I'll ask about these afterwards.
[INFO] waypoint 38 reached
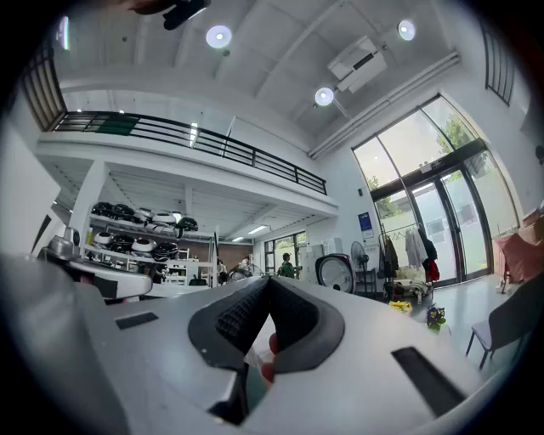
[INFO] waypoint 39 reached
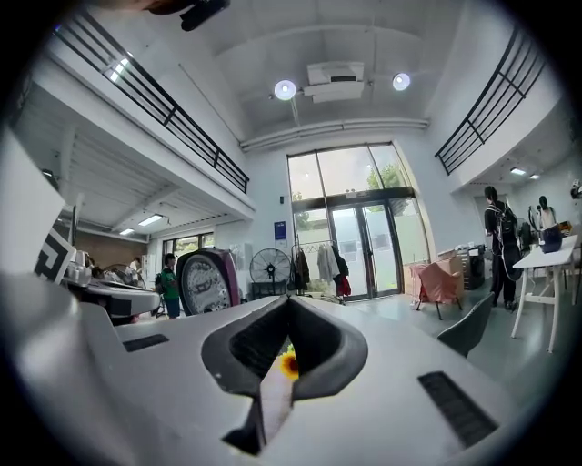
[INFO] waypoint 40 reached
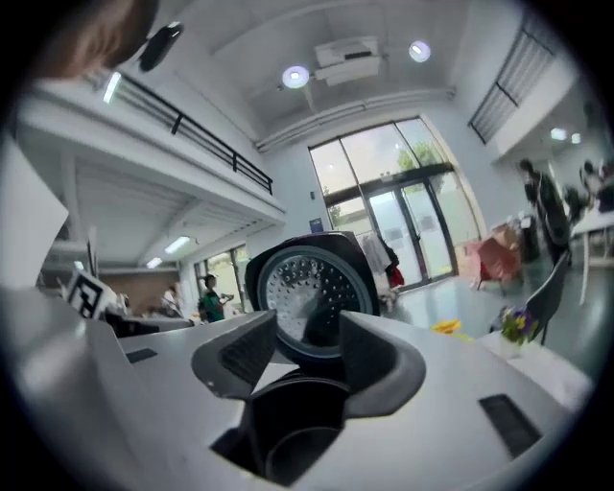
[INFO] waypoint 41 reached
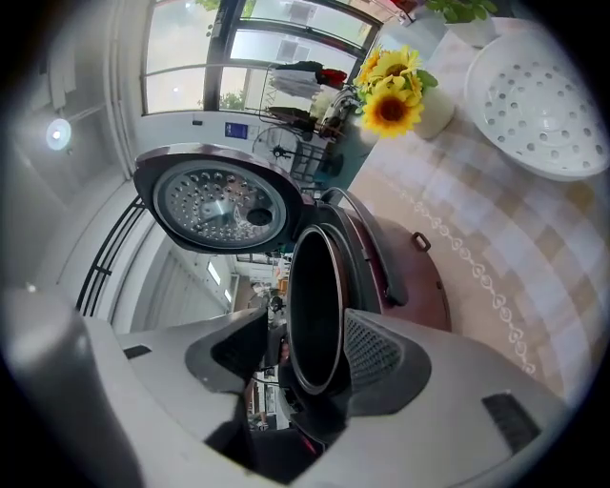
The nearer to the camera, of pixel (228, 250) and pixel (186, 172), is pixel (186, 172).
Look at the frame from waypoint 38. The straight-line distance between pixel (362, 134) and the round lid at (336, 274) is 4.46 m.
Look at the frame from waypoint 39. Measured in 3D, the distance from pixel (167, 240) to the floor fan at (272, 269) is 5.22 m.
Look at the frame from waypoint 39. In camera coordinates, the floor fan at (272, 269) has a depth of 2.53 m.
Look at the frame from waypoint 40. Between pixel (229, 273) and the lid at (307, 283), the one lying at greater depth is pixel (229, 273).
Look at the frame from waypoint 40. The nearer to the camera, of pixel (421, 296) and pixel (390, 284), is pixel (421, 296).
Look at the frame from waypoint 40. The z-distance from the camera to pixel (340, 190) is 3.38 m.
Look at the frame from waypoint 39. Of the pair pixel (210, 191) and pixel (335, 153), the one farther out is pixel (335, 153).
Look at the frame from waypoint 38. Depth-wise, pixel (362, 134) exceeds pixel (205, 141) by 0.81 m.
